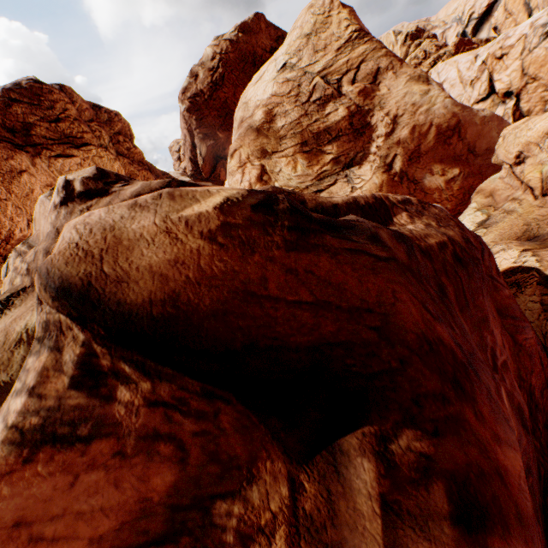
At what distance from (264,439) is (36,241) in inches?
380

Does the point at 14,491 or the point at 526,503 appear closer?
the point at 14,491

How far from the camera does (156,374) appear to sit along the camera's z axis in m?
3.70

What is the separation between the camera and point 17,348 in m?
5.00

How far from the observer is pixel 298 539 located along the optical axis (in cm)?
328

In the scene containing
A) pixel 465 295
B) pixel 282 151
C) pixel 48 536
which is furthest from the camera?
pixel 282 151

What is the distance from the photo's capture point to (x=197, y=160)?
50.5m

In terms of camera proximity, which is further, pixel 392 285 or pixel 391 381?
pixel 392 285

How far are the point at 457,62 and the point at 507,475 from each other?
71975mm

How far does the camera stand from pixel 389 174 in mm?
25609

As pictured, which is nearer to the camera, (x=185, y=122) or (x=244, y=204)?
(x=244, y=204)

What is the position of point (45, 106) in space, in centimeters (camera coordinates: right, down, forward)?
(-1939, -1422, 2328)

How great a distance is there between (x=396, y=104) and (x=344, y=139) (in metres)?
5.36

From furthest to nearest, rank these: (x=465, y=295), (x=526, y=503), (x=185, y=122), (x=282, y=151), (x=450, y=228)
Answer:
(x=185, y=122), (x=282, y=151), (x=450, y=228), (x=465, y=295), (x=526, y=503)

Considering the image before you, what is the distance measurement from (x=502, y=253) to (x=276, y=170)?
20.9 metres

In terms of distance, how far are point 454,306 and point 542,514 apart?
213 inches

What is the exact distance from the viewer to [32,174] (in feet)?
69.9

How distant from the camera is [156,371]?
370cm

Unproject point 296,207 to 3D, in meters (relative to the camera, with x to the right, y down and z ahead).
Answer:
(0.38, -1.10, 4.54)

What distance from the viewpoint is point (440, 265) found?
699cm

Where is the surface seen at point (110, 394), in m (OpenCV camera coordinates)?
(-2.17, 1.60, 3.64)

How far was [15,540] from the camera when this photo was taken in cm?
283

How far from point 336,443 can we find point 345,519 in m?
0.76
